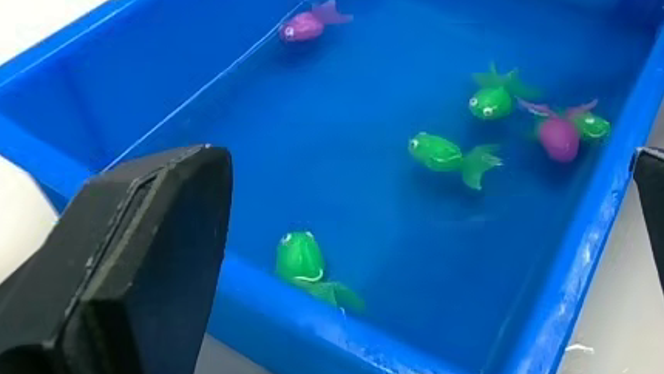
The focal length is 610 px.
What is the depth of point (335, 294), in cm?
20.9
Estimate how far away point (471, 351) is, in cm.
21.0
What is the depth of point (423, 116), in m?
0.284
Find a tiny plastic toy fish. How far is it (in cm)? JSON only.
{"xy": [451, 153], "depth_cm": 25.0}
